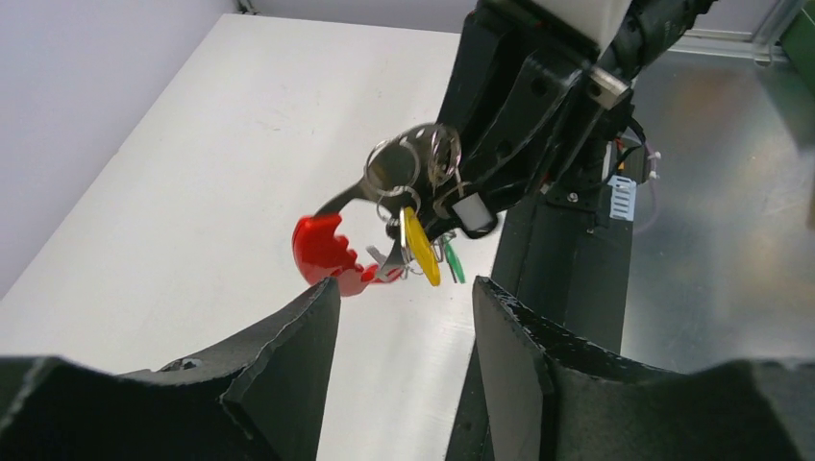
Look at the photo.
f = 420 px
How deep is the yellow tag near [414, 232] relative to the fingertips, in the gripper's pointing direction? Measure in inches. Approximately 2.2 in
